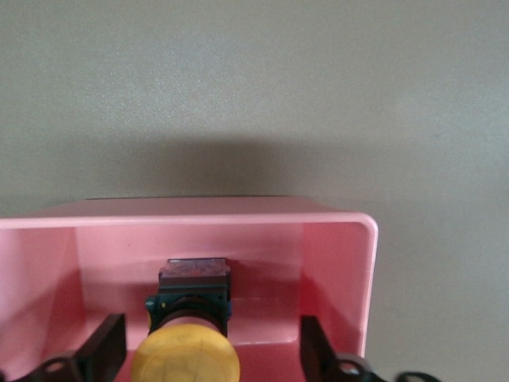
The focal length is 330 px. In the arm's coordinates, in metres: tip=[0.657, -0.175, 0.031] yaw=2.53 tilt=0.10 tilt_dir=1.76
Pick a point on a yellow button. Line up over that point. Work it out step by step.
Yellow button: pixel (186, 368)
Spot straight below the gripper: (216, 326)
Error right in the picture ≈ -0.011 m
Error up in the picture ≈ 0.013 m (measured in the arm's xy plane; from this camera angle, the point appears below the landing spot)
Picture right, in the arm's axes = (cos(yaw), sin(yaw)) = (cos(2.53), sin(2.53)) = (-0.819, 0.574)
Picture up, in the arm's axes = (-sin(yaw), cos(yaw)) = (-0.574, -0.819)
Move = error right × picture right + error up × picture up = -0.011 × (-0.819, 0.574) + 0.013 × (-0.574, -0.819) = (0.002, -0.017) m
New position = tip + move = (0.657, -0.175) + (0.002, -0.017) = (0.659, -0.192) m
Length of the move = √(0.002² + (-0.017)²) = 0.017 m
Lined up before the move (within 0.02 m)? 0.017 < 0.02, so yes
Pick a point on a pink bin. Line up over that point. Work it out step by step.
Pink bin: pixel (168, 220)
Spot straight below the gripper: (216, 326)
Error right in the picture ≈ -0.016 m
Error up in the picture ≈ 0.062 m
Picture right, in the arm's axes = (cos(yaw), sin(yaw)) = (cos(2.53), sin(2.53)) = (-0.819, 0.574)
Picture up, in the arm's axes = (-sin(yaw), cos(yaw)) = (-0.574, -0.819)
Move = error right × picture right + error up × picture up = -0.016 × (-0.819, 0.574) + 0.062 × (-0.574, -0.819) = (-0.022, -0.060) m
New position = tip + move = (0.657, -0.175) + (-0.022, -0.060) = (0.635, -0.235) m
Length of the move = √((-0.022)² + (-0.060)²) = 0.064 m
Lined up before the move (within 0.02 m)? 0.064 ≥ 0.02, so no
